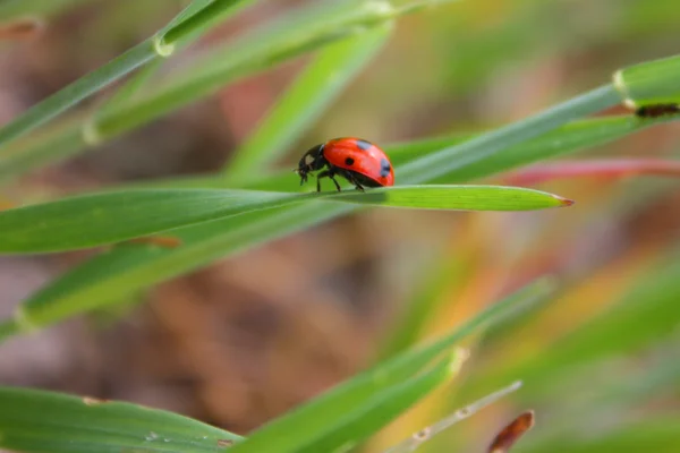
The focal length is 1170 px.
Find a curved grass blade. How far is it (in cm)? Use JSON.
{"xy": [306, 100], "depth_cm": 11.2}
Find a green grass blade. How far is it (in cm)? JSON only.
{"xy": [493, 161], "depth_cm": 8.9}
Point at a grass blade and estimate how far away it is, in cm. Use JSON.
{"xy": [458, 198], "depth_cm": 7.7}
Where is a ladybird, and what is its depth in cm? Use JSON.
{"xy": [348, 163], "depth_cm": 9.6}
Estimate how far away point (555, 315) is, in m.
0.143
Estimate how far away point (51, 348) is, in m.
0.137
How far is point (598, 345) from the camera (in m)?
0.128
